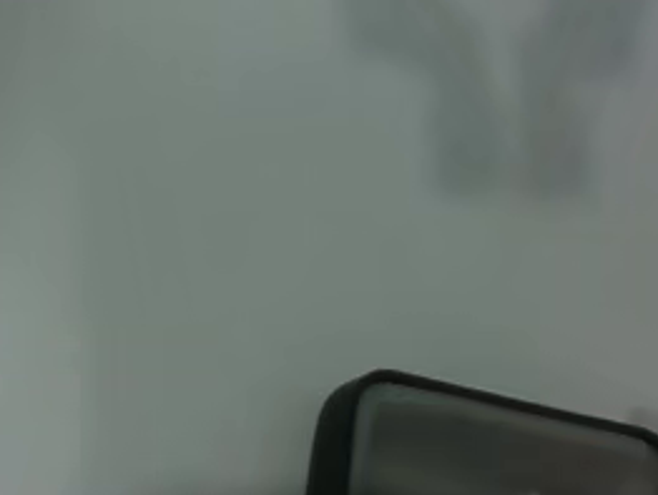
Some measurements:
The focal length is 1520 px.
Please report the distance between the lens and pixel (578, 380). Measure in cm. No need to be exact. ~30 cm.
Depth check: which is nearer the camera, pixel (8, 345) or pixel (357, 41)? Pixel (8, 345).
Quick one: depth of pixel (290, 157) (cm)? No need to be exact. ~29 cm.
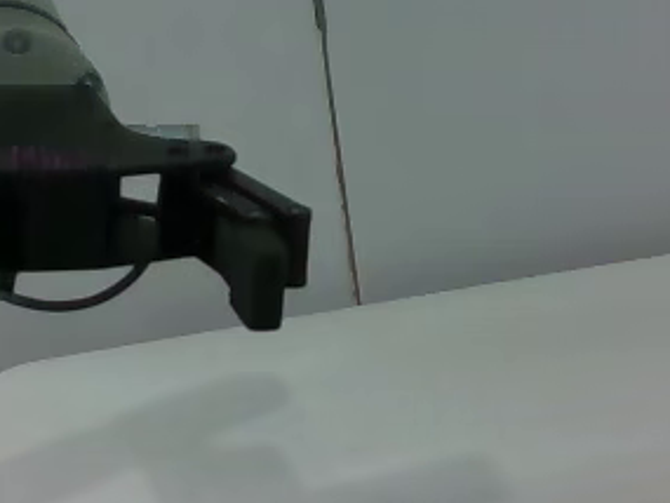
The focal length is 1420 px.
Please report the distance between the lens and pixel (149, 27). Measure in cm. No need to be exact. ~77 cm.
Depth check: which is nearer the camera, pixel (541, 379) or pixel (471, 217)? Pixel (541, 379).
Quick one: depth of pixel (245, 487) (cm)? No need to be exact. ~64 cm.
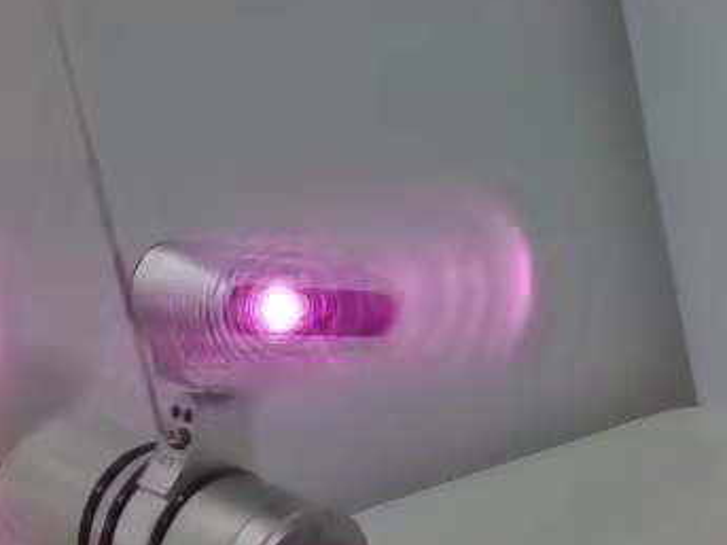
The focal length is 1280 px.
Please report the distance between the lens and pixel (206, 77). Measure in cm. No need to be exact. ~78 cm.
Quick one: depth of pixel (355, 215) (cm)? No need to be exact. ~83 cm.
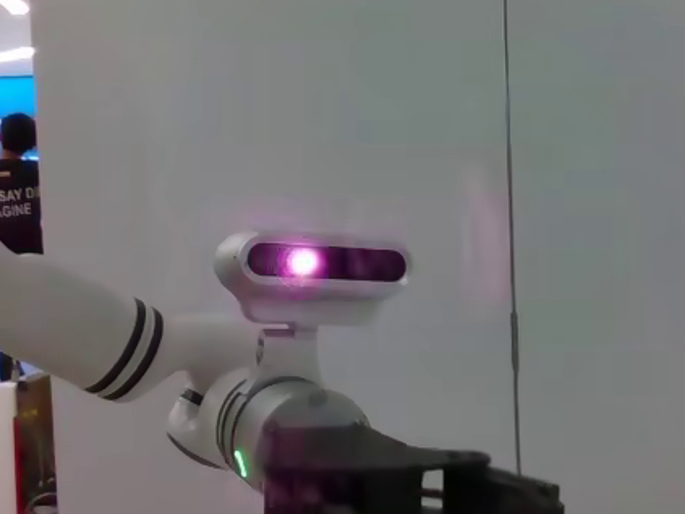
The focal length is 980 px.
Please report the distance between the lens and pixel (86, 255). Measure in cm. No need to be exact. ~80 cm.
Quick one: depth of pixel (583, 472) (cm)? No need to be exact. ~80 cm.
